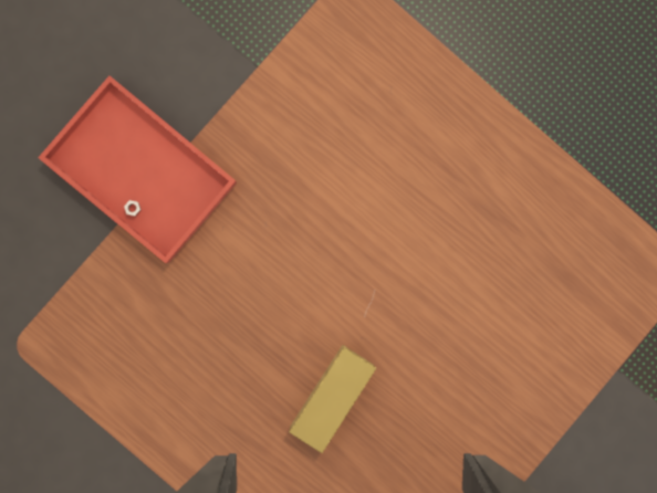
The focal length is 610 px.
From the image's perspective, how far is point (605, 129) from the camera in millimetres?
1284

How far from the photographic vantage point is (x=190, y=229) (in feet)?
1.417

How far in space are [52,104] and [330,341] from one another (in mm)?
265

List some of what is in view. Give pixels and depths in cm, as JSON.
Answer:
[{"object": "nut", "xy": [128, 205], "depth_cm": 43.4}, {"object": "block", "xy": [332, 398], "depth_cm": 43.0}, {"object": "tray", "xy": [137, 168], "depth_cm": 44.0}]

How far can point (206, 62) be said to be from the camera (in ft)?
1.468

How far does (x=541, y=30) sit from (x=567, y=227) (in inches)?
38.30

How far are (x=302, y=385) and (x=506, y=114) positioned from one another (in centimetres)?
25.0

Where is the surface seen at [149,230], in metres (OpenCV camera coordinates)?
(-0.129, -0.012, 0.439)

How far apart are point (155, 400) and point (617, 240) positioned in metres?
0.360

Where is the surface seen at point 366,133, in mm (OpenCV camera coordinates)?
(28, -84, 451)

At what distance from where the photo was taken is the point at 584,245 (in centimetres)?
45.6

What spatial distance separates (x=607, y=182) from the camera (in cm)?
128.2

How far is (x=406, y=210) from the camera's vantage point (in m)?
0.451

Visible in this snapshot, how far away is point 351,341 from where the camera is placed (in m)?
0.447

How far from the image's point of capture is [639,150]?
1.286 metres
